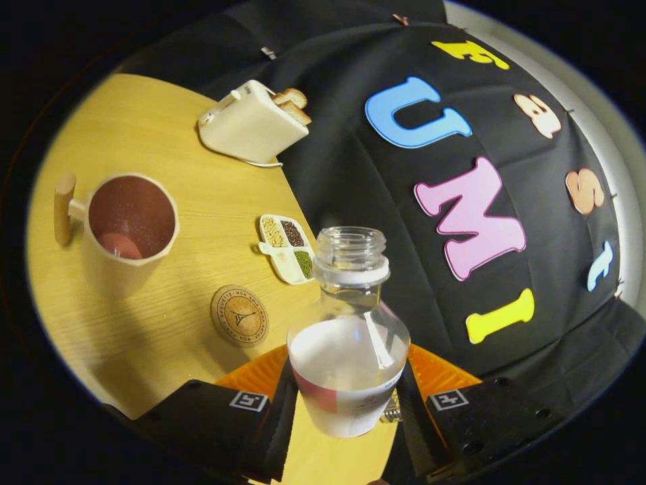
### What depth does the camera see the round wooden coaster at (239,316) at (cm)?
Looks like 24.5 cm.

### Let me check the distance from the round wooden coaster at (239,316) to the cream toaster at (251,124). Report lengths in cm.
My estimate is 36.2 cm.

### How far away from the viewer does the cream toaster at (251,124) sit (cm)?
Around 33.7 cm.

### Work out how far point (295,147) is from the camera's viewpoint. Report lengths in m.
Depth: 0.669 m.

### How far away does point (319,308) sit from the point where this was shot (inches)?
Somewhere near 3.9 in.

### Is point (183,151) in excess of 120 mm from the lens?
Yes

